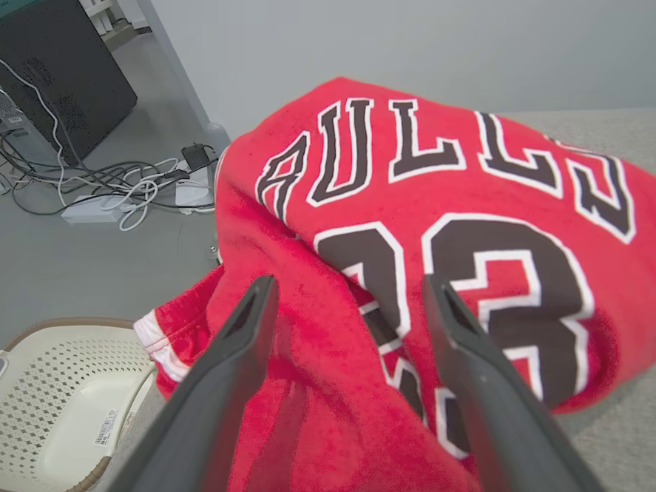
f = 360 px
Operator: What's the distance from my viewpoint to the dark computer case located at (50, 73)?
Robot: 1219 mm.
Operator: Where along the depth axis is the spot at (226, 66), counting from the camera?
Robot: That's 666 mm.
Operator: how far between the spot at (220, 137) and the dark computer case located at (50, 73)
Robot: Somewhere around 861 mm.
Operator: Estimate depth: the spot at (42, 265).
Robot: 1082 mm from the camera.
